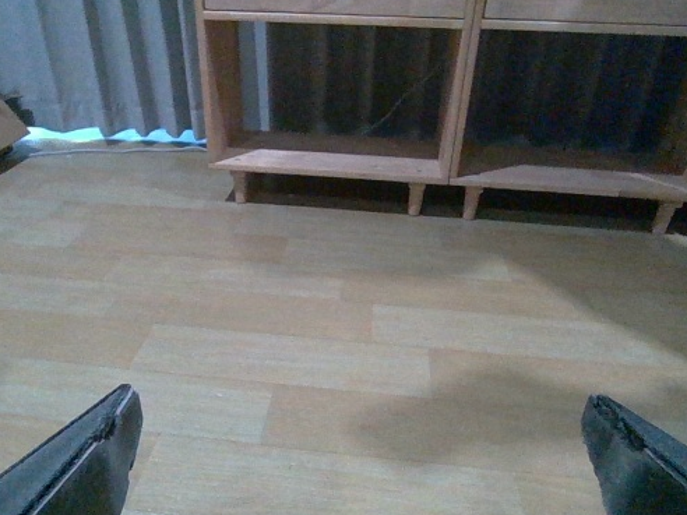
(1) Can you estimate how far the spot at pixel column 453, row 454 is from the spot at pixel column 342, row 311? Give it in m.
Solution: 0.371 metres
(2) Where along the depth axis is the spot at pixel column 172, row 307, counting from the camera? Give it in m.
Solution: The spot at pixel column 172, row 307 sits about 1.044 metres away.
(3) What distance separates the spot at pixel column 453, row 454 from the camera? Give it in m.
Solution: About 0.770 metres from the camera.
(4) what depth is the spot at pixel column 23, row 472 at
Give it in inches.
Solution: The spot at pixel column 23, row 472 sits about 2.8 inches away.
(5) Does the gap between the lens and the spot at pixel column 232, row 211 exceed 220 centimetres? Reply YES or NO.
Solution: NO
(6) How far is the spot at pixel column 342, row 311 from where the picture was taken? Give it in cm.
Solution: It's 106.1 centimetres away.
